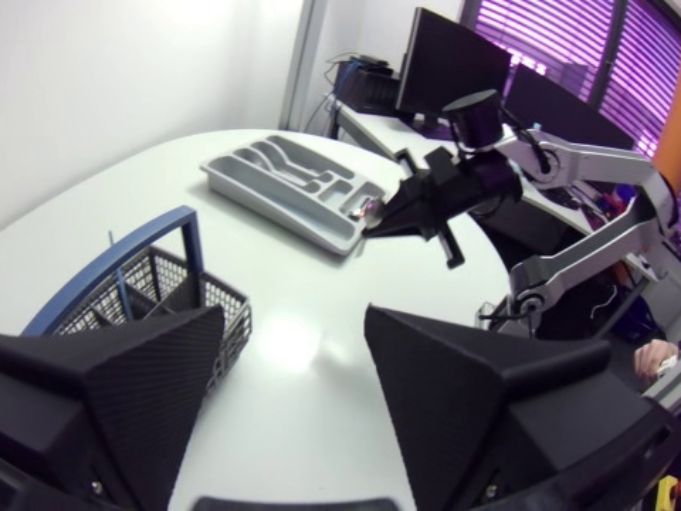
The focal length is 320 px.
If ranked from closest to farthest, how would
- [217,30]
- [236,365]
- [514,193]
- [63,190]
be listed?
[514,193], [236,365], [63,190], [217,30]

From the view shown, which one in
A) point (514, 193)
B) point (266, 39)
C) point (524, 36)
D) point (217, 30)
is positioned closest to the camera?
point (514, 193)

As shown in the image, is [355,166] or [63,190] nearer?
[63,190]

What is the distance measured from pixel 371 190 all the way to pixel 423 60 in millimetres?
741

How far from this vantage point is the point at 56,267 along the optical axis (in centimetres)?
37.8

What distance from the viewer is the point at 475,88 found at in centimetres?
129.0

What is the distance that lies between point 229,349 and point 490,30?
2.49 meters

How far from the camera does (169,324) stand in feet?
0.22

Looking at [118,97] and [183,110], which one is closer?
[118,97]

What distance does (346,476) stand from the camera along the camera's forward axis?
0.32 m

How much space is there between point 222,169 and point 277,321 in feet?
1.31

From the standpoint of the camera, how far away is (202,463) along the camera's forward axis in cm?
27.8

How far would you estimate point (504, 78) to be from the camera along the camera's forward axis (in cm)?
131.6

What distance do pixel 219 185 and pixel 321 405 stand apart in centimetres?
47.6

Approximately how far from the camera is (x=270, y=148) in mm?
764

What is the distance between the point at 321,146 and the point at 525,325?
770 millimetres

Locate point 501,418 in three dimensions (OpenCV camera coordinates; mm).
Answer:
(29, 28, 46)

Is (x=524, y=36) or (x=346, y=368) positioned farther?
(x=524, y=36)

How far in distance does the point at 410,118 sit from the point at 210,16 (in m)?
1.07

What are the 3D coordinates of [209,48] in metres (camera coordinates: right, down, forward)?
(-0.374, -0.616, 0.755)

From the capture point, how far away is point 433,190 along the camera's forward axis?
0.34 metres

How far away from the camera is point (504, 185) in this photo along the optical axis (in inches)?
13.47

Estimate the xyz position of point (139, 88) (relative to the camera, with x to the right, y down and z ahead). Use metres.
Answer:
(-0.490, -0.415, 0.606)
